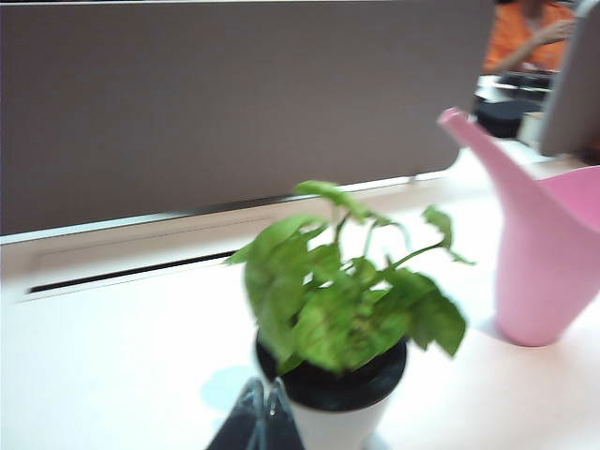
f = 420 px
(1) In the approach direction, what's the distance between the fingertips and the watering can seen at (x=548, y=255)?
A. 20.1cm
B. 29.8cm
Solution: B.
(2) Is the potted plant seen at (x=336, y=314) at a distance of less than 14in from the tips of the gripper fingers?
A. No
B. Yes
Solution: B.
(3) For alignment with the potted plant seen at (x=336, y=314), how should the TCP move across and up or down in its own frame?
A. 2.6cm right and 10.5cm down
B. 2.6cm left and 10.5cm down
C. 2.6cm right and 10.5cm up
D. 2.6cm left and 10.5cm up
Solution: A.
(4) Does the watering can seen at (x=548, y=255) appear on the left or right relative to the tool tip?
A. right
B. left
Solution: A.
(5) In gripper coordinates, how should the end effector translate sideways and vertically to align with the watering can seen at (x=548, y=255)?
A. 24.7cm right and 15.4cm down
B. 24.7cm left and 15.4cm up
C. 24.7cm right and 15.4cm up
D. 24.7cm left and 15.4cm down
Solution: A.
